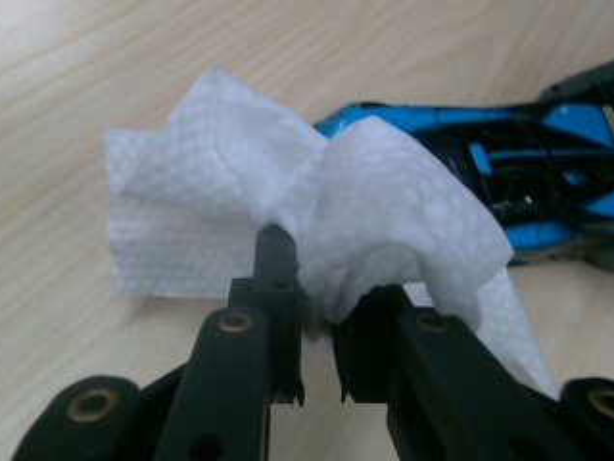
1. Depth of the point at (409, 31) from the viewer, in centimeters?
22.1
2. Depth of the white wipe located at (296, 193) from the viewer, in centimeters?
9.2
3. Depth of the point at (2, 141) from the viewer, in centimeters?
14.3
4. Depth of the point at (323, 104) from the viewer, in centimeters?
18.7
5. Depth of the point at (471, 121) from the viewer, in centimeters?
16.3
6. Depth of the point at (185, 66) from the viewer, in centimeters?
17.6
